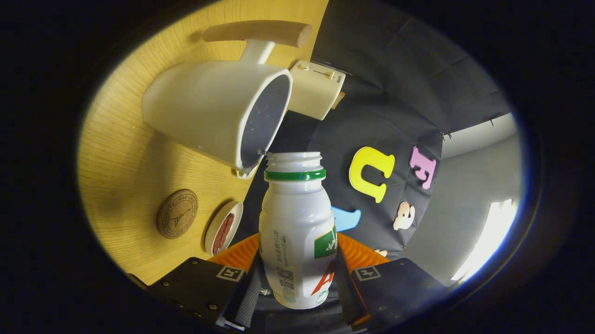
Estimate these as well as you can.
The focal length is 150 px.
<question>what depth is the bottle at (297,232) at
A rough figure will do.</question>
<answer>Close to 8 centimetres.</answer>
<question>From the viewpoint of this shot, is the cup at (218,111) under 4.3 centimetres away? Reply YES or NO.</question>
<answer>NO.</answer>
<question>Give me the range from the camera to the surface at (172,203). A rough figure will do.</question>
<answer>It's roughly 14 centimetres from the lens.</answer>
